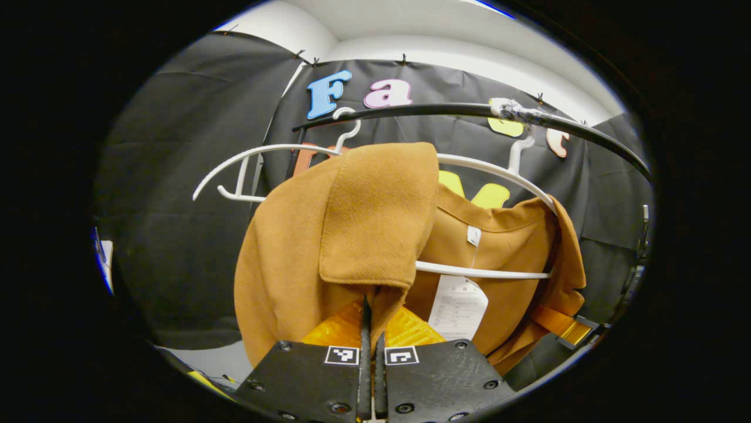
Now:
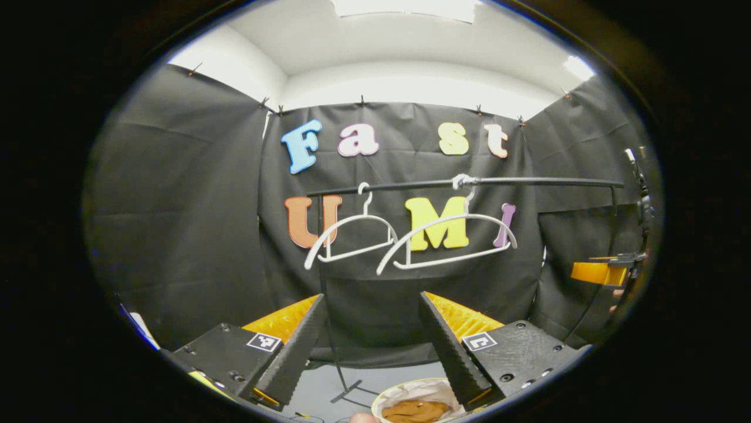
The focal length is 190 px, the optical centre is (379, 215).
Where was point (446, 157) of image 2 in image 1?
[493, 135]
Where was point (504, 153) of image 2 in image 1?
[563, 152]
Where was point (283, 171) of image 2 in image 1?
[301, 116]
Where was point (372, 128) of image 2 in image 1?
[408, 85]
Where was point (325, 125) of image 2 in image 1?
[357, 77]
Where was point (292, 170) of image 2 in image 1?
[309, 115]
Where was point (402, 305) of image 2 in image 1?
hidden
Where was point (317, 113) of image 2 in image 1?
[351, 65]
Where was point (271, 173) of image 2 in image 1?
[287, 117]
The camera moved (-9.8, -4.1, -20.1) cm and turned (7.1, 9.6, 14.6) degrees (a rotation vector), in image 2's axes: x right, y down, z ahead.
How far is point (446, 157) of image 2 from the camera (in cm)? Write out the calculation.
Same point in image 1: (493, 135)
Lens distortion: too large to triangulate
Estimated depth ~ 89.7 cm
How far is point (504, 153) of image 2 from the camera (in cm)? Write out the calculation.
Same point in image 1: (563, 152)
Lens distortion: too large to triangulate
Estimated depth ~ 85.8 cm
